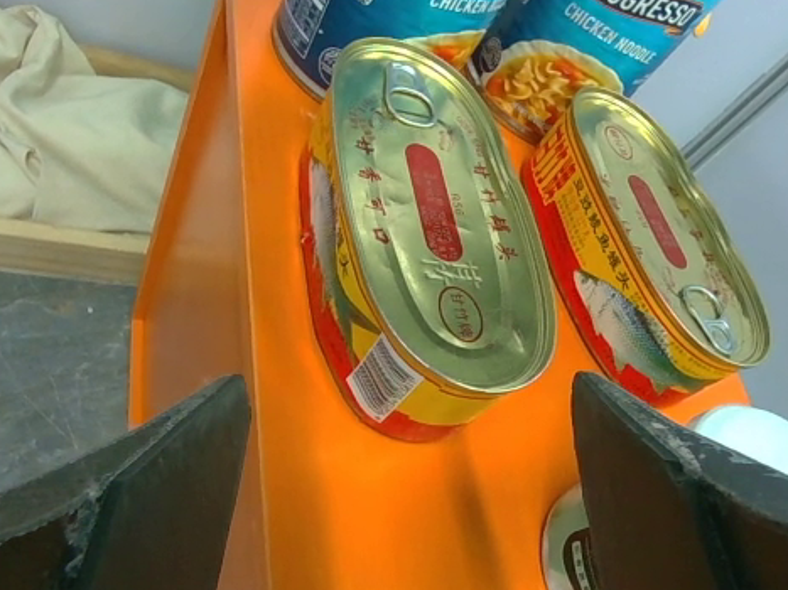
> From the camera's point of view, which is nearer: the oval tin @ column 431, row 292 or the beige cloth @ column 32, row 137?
the oval tin
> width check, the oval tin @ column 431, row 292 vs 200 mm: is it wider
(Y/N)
N
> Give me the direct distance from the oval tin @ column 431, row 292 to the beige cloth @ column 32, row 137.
about 19 in
